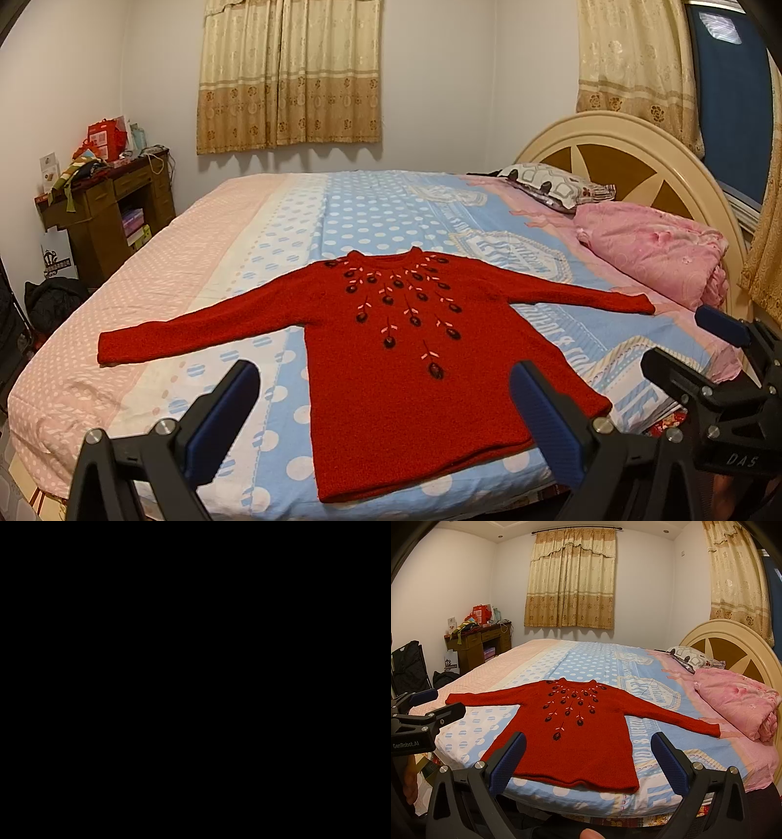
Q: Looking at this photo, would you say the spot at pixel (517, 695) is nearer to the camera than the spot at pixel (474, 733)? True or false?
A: false
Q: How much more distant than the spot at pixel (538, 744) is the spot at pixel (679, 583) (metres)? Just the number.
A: 1.16
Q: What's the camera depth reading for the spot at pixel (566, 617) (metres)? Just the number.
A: 2.16
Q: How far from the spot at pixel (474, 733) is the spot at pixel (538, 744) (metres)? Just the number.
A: 0.22
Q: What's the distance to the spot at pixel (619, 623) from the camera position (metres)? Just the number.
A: 2.17
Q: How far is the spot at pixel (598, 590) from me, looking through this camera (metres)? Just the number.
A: 1.92
